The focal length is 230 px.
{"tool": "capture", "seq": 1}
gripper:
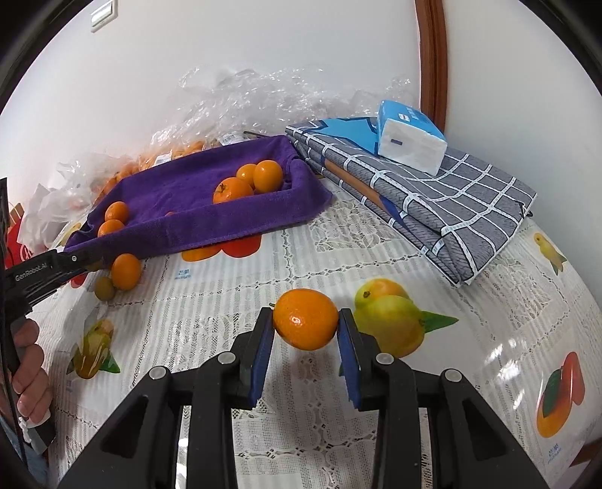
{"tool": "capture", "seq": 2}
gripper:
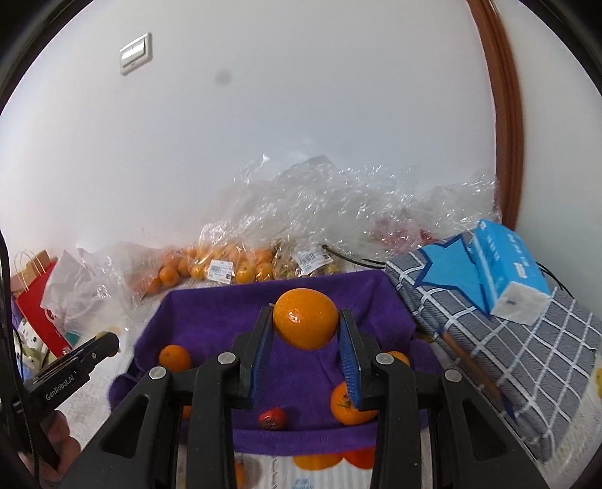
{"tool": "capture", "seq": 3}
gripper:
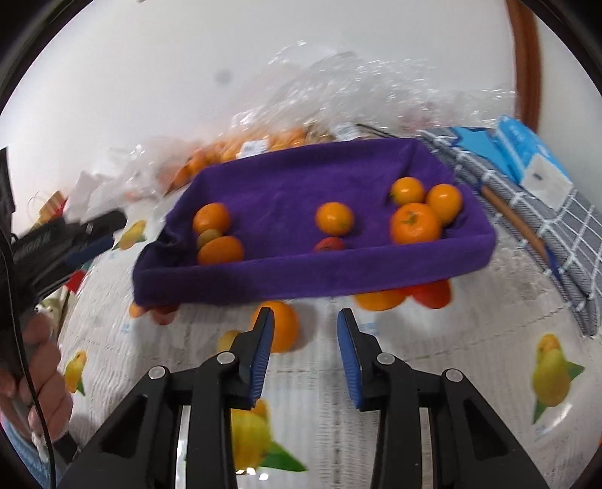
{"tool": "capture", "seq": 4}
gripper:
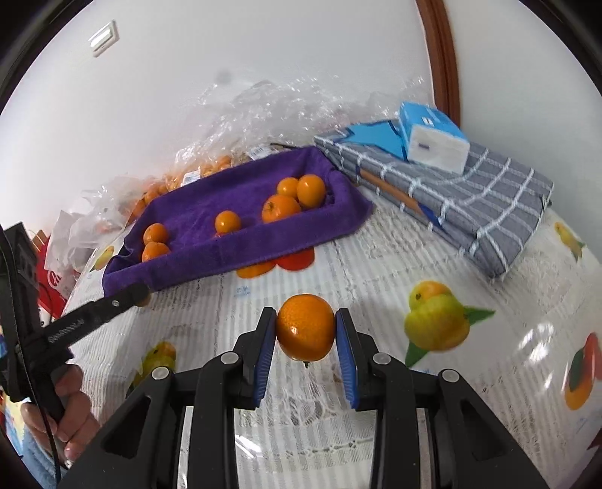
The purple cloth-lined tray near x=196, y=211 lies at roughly 13.8in from the camera.
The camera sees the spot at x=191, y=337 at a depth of 7.3in.
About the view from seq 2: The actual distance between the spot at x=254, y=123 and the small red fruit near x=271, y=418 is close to 17.1in.
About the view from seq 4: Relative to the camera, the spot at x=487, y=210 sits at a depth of 7.4in.
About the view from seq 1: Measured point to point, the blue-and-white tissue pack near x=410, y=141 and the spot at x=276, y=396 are 11.7in apart.
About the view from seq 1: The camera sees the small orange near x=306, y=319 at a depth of 4.0in.
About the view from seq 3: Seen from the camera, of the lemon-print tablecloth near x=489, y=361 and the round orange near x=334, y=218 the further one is the round orange.
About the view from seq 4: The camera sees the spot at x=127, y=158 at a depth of 17.4in.
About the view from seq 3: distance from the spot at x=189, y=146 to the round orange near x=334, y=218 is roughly 13.8in
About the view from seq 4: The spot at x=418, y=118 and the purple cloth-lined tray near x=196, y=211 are 14.6in apart.
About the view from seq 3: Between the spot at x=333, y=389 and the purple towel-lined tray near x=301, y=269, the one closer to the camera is the spot at x=333, y=389.
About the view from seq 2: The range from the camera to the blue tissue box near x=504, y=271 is 7.6in.
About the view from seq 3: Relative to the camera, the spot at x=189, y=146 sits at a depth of 14.5in.
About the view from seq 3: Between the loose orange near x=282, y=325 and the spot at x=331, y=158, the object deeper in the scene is the spot at x=331, y=158.
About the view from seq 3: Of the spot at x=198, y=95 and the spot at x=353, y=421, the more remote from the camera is the spot at x=198, y=95.
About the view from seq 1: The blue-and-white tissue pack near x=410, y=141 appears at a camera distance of 9.6in.
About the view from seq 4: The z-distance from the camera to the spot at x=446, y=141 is 9.2in.
